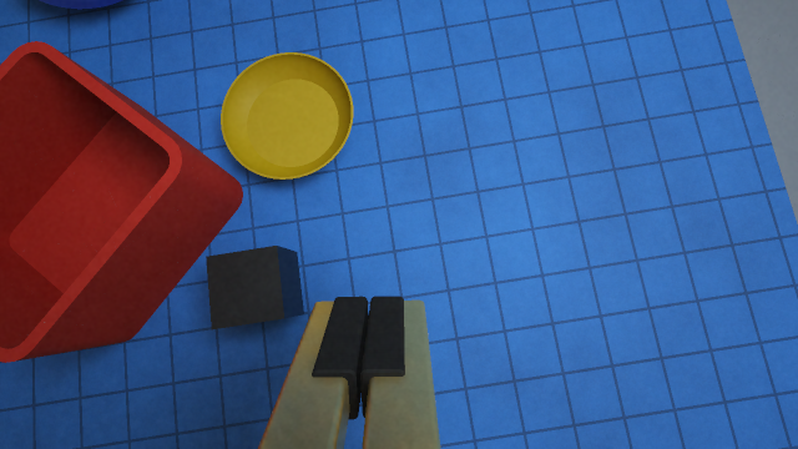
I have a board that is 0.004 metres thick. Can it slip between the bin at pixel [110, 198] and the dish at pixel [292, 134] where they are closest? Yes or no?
Yes
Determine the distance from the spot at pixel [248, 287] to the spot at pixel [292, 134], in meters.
0.075
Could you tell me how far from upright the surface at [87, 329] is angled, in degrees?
0
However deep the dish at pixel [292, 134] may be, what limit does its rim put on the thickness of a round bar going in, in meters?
0.058
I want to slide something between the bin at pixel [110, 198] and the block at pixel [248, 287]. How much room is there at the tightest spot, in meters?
0.015
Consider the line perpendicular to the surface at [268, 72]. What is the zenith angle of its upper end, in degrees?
48
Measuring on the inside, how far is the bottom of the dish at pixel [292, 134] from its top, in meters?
0.009
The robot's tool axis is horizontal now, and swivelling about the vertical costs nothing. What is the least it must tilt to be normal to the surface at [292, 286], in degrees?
0
